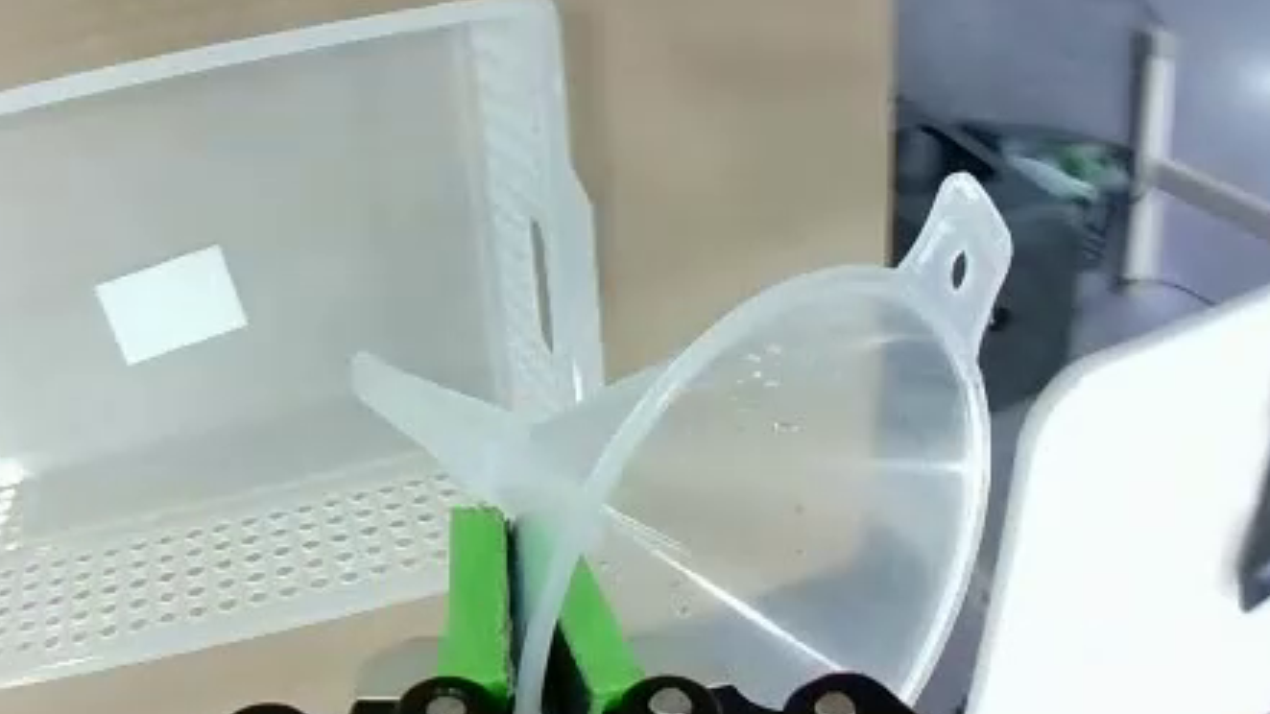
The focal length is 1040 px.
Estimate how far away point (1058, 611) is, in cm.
64.0
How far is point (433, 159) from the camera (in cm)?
39.6
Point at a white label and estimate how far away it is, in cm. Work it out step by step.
Location: (174, 303)
Opposite edges: (158, 266), (184, 346)
Size in pixels = sqrt((184 - 158)**2 + (346 - 266)**2) = 84 px
Physical size ~ 3.3 cm
Depth = focal length * physical size / size in pixels = 1040 * 3.3 / 84 = 40.9 cm
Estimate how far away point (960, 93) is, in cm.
148.9
